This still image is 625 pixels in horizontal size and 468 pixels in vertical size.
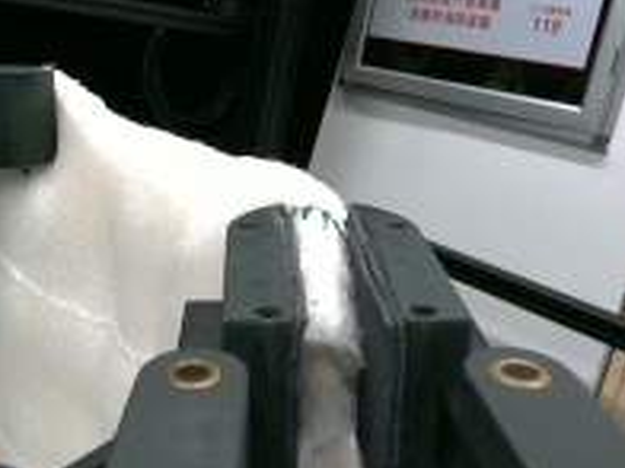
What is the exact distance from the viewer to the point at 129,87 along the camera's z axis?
1.378 meters

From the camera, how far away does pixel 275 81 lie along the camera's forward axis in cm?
142.5

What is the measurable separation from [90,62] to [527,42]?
84.0 cm

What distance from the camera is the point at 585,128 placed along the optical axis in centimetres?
130.0

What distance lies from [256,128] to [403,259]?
1.384 meters

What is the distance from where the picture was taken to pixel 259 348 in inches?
3.03

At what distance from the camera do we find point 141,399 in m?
0.064

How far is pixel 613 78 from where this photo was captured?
49.72 inches

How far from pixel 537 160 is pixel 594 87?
0.559 feet

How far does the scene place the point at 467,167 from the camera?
1.475 metres

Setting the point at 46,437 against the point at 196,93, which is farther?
the point at 196,93

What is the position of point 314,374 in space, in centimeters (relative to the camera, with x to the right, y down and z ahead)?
(0.0, 1.8, 9.2)

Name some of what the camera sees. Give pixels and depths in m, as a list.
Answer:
- towel [110, 300]: 0.149 m

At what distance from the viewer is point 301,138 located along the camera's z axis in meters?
1.566

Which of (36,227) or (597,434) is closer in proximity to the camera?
(597,434)

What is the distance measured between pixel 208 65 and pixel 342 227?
1441 millimetres

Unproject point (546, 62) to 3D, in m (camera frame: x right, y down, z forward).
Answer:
(0.439, -0.326, 1.339)

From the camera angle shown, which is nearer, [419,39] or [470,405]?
[470,405]
